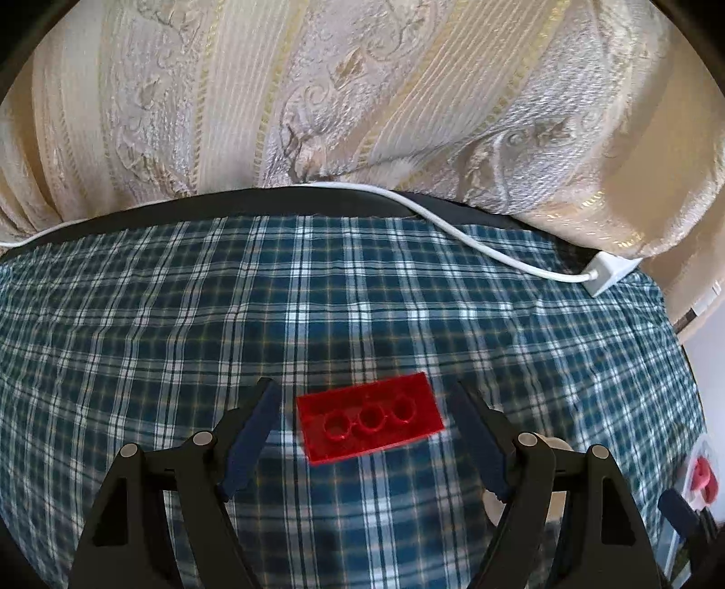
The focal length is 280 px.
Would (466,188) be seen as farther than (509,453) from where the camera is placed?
Yes

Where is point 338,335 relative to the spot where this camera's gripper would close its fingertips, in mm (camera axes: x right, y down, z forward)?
(-15, -18, 34)

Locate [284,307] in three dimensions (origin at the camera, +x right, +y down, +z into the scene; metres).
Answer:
(-0.050, 0.000, 0.170)

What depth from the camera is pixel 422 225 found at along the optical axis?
0.24 metres

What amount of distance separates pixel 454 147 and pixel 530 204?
95 mm

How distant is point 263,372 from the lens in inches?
5.66

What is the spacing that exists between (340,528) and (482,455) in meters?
0.08

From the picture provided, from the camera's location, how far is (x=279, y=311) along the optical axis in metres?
0.17

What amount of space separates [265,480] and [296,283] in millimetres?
123

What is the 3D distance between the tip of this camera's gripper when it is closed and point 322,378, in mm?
28

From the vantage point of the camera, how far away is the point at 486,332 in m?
0.18

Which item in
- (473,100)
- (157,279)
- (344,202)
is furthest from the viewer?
(344,202)

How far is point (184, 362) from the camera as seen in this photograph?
5.43 inches

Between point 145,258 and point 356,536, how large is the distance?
0.25 m

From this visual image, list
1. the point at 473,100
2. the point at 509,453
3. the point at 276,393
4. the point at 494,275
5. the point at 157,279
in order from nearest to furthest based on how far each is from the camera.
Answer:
1. the point at 509,453
2. the point at 276,393
3. the point at 473,100
4. the point at 157,279
5. the point at 494,275

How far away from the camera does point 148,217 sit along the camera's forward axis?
0.21 metres

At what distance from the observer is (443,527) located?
0.11m

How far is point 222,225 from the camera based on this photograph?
20.8cm

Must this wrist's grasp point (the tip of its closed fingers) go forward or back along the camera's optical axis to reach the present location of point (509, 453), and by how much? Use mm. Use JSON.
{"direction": "back", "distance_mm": 67}

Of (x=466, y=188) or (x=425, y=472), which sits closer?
(x=425, y=472)

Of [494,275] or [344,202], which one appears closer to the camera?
[494,275]

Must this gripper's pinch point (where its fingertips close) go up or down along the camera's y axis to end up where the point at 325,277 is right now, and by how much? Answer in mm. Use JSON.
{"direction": "up", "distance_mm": 55}

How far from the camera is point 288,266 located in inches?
7.54

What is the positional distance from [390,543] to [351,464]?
0.05m

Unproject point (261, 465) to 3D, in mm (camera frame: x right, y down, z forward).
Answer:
(-50, 78, 115)

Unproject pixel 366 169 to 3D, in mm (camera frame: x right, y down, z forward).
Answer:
(3, -126, 234)

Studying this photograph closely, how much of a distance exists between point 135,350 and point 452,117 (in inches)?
10.46
